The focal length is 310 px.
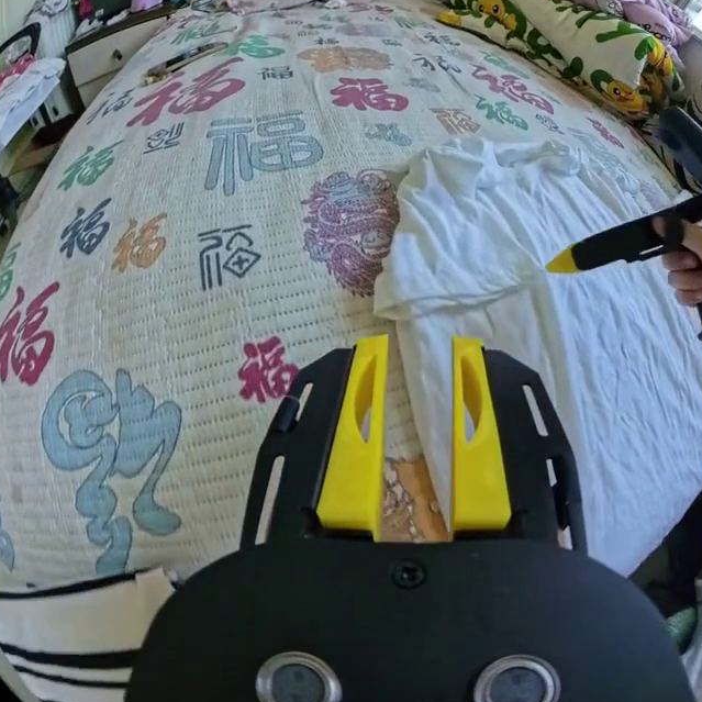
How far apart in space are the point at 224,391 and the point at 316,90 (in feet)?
1.599

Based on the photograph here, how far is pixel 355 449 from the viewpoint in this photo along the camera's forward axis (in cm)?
7.9

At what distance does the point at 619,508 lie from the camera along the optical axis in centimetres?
21.3

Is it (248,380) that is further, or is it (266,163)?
(266,163)

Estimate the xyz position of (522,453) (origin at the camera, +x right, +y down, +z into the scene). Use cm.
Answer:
(4.3, 2.7, 6.8)

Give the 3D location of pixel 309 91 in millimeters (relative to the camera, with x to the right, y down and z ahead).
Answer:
(-92, -420, 404)

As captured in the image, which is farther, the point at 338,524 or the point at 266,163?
the point at 266,163

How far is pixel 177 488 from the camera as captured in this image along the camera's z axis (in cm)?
21.6

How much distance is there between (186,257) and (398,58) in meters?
0.645

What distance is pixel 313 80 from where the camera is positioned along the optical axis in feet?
1.393

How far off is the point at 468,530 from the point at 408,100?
593mm

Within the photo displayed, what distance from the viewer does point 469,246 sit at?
0.994 feet

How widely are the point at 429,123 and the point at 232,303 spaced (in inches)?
15.82

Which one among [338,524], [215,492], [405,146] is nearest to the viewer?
[338,524]

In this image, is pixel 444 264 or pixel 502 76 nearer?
pixel 444 264

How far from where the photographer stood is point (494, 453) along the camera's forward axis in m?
0.070

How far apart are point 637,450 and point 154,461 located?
473 mm

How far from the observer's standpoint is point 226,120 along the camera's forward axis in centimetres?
36.4

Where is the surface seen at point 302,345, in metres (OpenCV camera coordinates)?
(-0.040, -0.004, 0.259)

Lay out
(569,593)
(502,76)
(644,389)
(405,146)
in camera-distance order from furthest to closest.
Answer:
1. (502,76)
2. (405,146)
3. (644,389)
4. (569,593)

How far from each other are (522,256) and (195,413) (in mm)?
364

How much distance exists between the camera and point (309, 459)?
0.078m

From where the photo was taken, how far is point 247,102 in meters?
0.385
